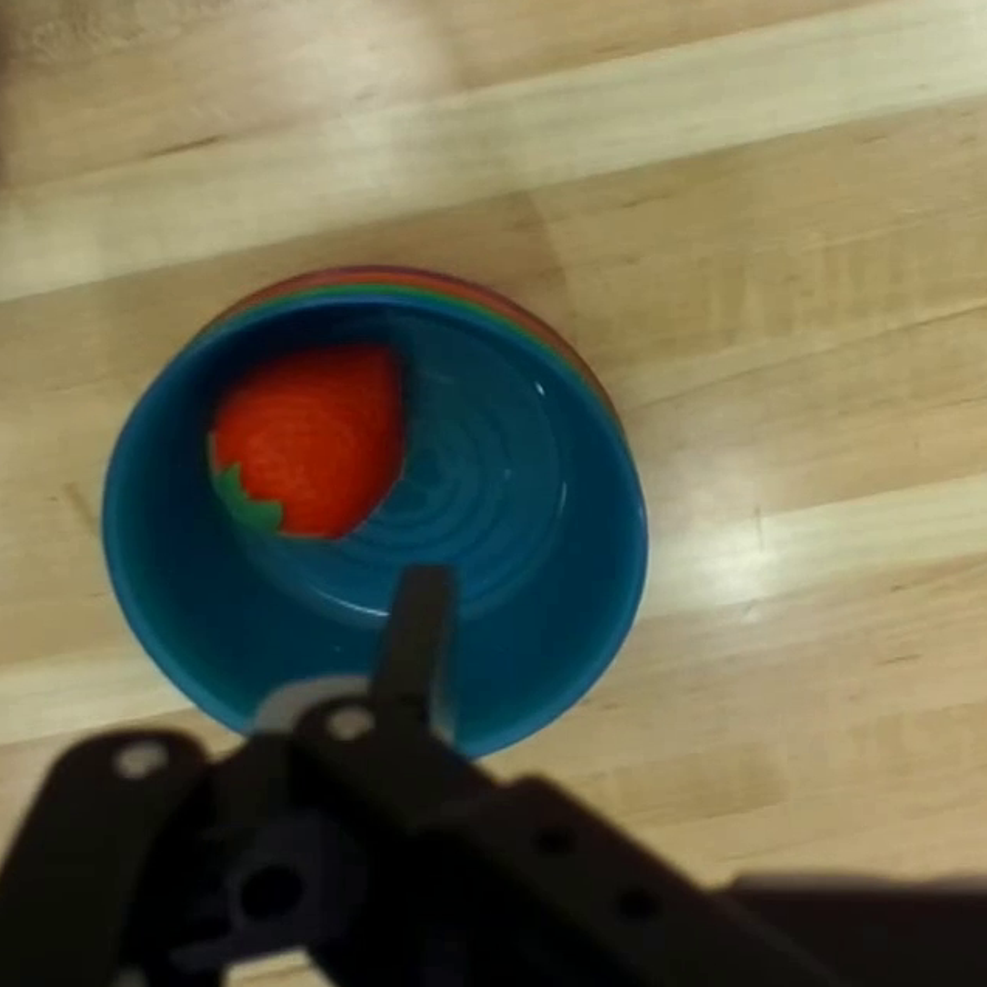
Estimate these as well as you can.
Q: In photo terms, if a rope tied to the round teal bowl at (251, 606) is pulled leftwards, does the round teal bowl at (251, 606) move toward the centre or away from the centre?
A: Away from the centre
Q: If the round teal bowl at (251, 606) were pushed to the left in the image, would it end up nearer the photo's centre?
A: No
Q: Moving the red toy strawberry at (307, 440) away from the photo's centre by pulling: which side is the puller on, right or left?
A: Left
